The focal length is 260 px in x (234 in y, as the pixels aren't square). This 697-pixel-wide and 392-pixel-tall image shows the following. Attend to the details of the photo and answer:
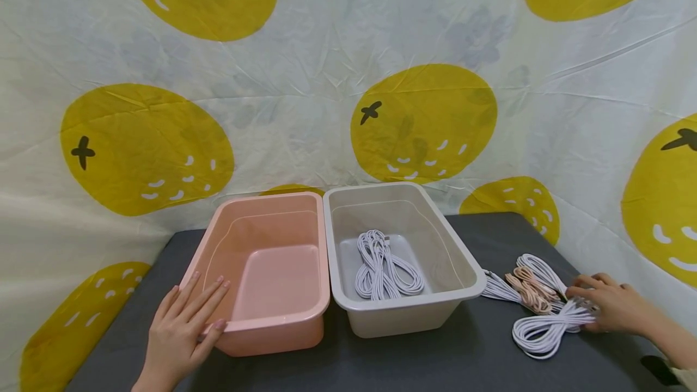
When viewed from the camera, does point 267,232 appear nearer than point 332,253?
No

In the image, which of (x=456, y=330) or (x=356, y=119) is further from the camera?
(x=356, y=119)

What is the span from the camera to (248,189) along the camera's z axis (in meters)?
0.708

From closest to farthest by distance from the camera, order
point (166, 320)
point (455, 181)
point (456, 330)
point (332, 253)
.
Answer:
point (166, 320) → point (332, 253) → point (456, 330) → point (455, 181)

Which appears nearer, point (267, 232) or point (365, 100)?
point (365, 100)

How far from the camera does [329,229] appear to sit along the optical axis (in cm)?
48.0

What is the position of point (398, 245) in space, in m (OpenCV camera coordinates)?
(0.141, 0.141, 0.645)

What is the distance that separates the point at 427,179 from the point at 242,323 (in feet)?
1.833

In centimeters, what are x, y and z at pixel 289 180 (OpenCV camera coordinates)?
(-14.6, -4.4, 69.4)

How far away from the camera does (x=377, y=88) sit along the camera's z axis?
537 mm

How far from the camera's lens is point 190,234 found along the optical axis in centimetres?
77.7

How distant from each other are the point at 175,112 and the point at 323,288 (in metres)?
0.510

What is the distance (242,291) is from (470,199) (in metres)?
0.650

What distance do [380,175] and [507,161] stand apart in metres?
0.318

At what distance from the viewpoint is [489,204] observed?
0.734 m

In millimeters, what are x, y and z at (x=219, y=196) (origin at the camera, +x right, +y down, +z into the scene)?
(-341, 4, 708)

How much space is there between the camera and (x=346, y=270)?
1.946 feet

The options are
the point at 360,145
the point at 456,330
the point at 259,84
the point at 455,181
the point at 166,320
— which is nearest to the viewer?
the point at 166,320

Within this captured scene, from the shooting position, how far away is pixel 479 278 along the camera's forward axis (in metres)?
0.370

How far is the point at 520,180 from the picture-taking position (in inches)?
26.54

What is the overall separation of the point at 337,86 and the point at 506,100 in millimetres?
360

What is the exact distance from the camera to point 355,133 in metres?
0.609

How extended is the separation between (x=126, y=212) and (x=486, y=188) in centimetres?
92.2
